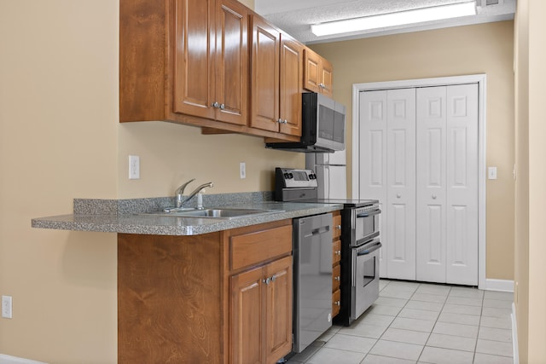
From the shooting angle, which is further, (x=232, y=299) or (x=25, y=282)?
(x=25, y=282)

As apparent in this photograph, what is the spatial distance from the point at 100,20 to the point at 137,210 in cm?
94

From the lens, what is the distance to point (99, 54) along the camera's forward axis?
7.68ft

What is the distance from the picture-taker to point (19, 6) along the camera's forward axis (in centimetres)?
257

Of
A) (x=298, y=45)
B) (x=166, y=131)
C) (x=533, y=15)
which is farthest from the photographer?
(x=298, y=45)

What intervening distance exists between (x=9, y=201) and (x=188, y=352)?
132 centimetres

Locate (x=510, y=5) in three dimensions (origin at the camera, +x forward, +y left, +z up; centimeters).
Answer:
(393, -194, 144)

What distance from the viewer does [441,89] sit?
16.1 feet

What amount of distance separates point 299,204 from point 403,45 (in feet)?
8.47

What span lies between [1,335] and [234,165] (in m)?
1.72

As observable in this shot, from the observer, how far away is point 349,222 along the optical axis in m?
3.56

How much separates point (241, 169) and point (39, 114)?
1435 millimetres

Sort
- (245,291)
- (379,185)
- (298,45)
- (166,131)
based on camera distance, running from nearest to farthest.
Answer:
(245,291), (166,131), (298,45), (379,185)

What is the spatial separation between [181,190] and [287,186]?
4.39 ft

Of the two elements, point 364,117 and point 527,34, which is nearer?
point 527,34

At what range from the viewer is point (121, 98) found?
2299 mm

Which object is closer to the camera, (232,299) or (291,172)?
(232,299)

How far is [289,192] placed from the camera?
3.95 meters

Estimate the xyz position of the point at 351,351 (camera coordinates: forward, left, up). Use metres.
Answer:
(3.00, -0.49, -1.06)

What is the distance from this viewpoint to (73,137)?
2.40 meters

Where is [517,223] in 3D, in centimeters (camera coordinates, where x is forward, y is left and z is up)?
(328, -167, -29)

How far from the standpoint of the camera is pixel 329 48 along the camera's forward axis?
5.41 metres

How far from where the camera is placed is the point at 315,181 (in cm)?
439
